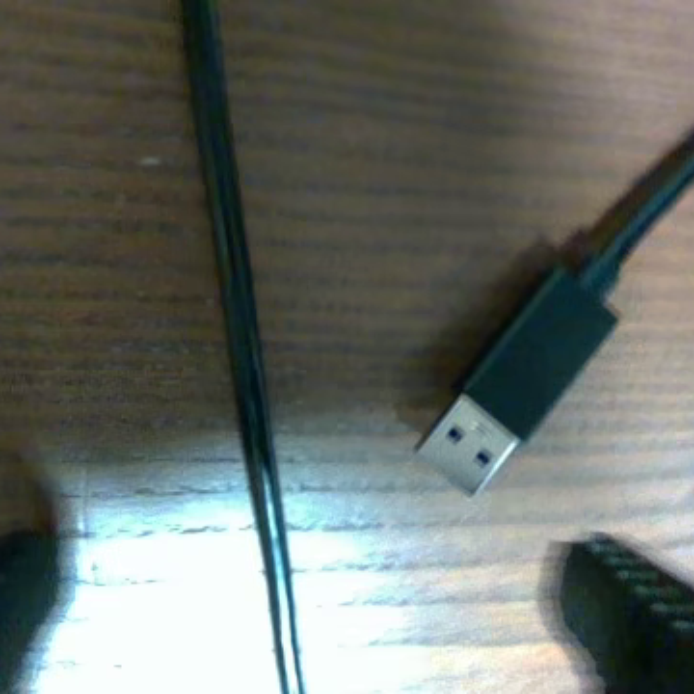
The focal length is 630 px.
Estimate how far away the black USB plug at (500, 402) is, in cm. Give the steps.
Actual span ~ 3.9 cm
Opposite edges: (446, 474), (588, 290)
Span in the image = sqrt((588 - 446)**2 + (474 - 290)**2) = 232 px
Depth = focal length * actual span / span in the image = 630 * 3.9 / 232 = 10.6 cm
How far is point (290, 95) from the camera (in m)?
0.092
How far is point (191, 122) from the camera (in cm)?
8.9
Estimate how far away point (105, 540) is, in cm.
10.0
